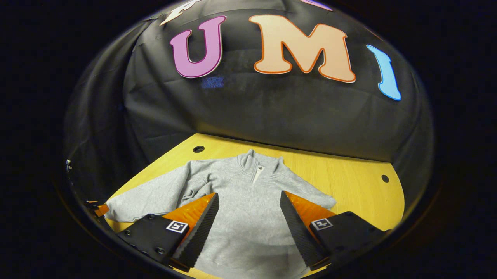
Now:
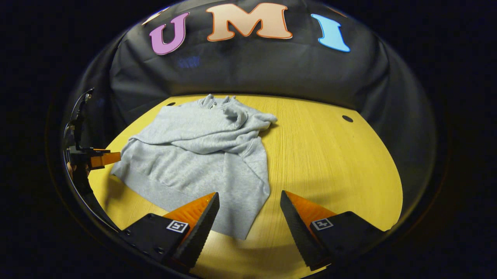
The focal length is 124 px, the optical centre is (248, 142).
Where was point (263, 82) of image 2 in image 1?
[314, 138]
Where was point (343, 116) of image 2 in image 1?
[382, 176]
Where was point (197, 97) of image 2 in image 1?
[231, 143]
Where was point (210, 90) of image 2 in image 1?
[247, 138]
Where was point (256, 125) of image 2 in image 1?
hidden
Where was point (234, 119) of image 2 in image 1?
hidden
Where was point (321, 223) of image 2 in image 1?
on the gripper
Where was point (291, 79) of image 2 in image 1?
[344, 136]
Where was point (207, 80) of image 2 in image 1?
[247, 125]
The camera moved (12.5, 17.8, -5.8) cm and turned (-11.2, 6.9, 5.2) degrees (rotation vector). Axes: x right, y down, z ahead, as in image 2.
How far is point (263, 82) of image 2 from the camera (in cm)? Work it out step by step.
Same point in image 1: (314, 138)
Lens distortion: too large to triangulate
Depth: about 49.2 cm
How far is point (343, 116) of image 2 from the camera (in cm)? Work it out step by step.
Same point in image 1: (382, 176)
Lens distortion: too large to triangulate
Depth: about 40.5 cm
